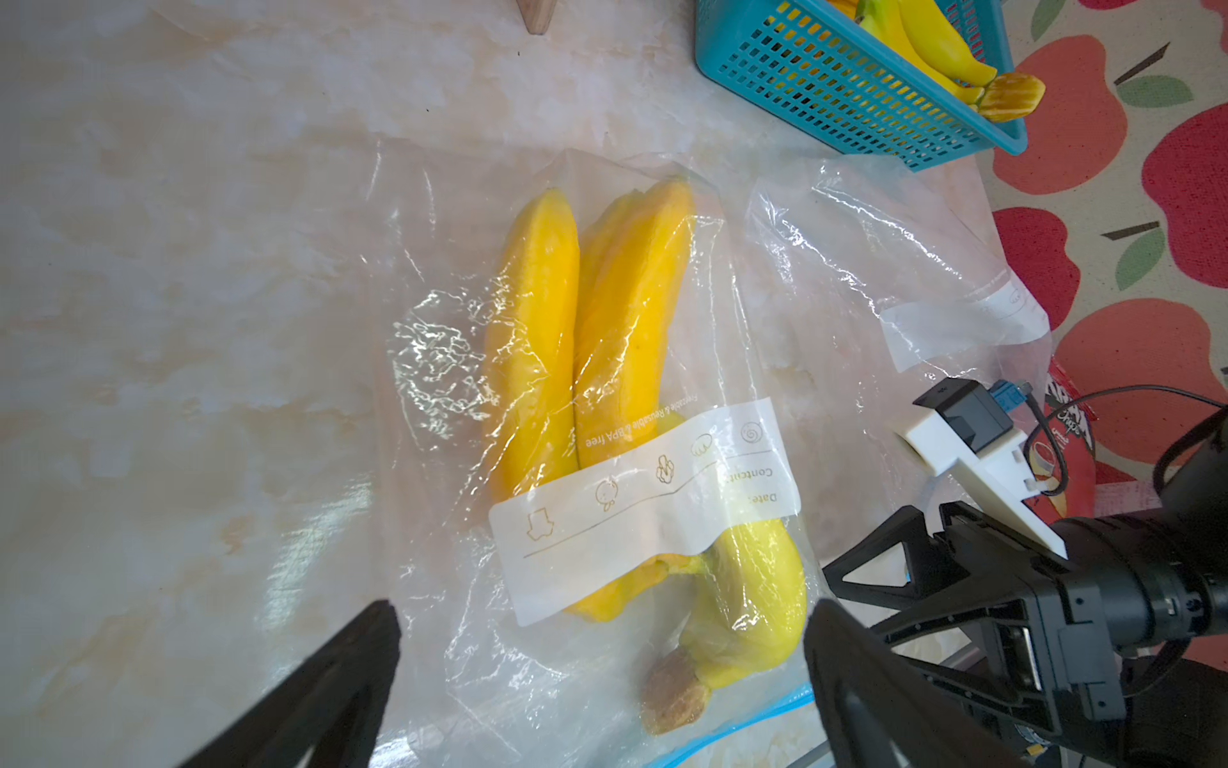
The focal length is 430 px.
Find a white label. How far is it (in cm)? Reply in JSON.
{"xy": [637, 505], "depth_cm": 16.7}
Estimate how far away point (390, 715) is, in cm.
20.2
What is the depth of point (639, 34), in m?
0.370
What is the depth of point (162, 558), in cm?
18.0
